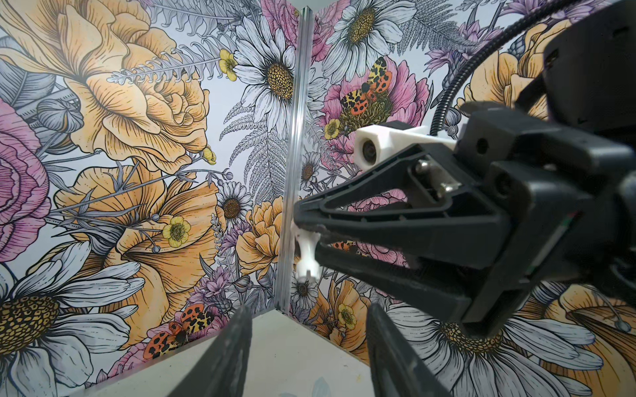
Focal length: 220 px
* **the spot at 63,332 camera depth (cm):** 38.4
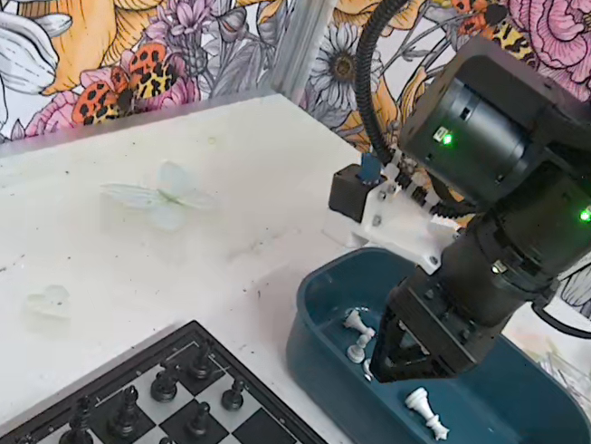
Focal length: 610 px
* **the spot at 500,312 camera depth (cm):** 38.0
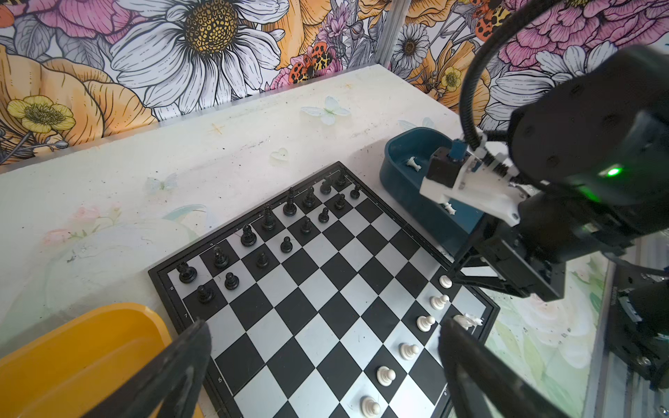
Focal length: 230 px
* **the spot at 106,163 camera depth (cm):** 37.4
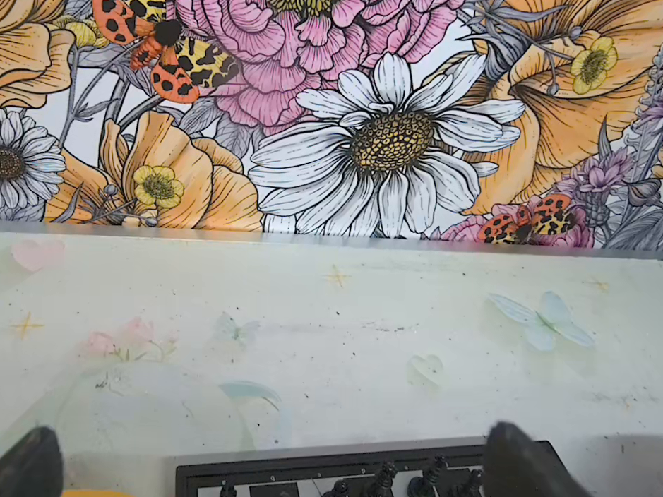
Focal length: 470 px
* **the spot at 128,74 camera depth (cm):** 46.0
